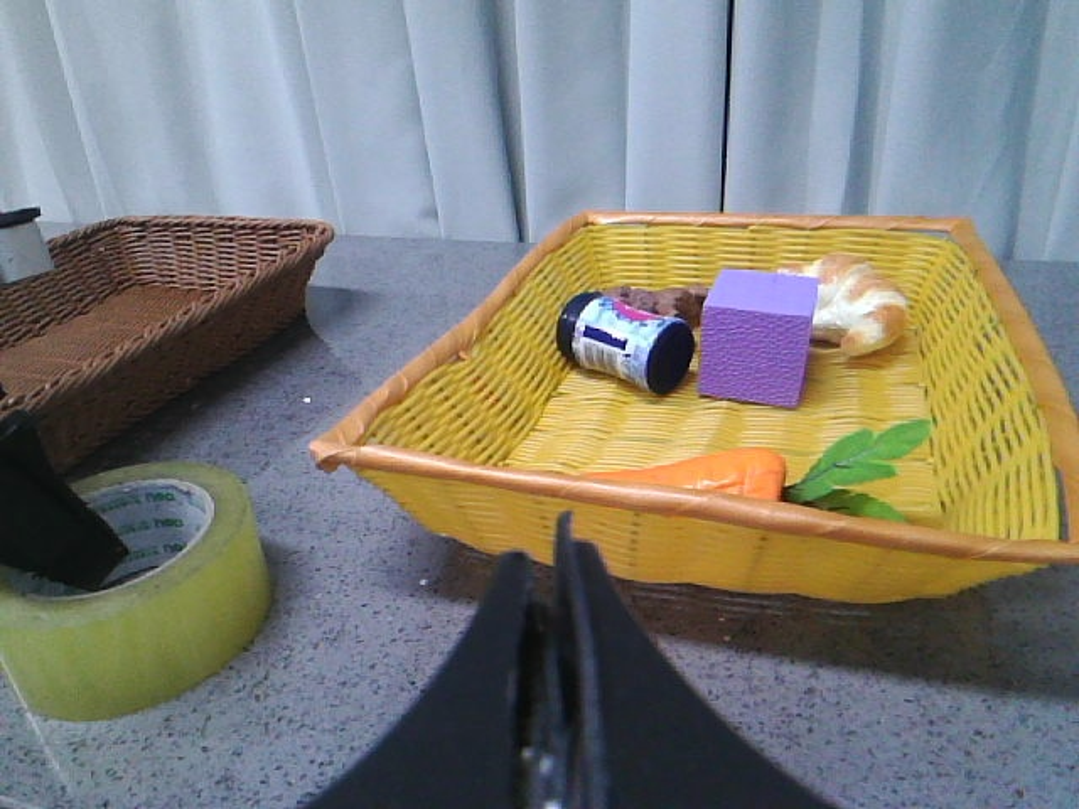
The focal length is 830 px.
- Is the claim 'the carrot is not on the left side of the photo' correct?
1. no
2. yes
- 2
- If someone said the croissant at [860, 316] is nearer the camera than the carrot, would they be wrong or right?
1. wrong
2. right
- 1
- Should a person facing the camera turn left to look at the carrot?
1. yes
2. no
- 1
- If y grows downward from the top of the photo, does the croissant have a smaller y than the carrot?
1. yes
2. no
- 1
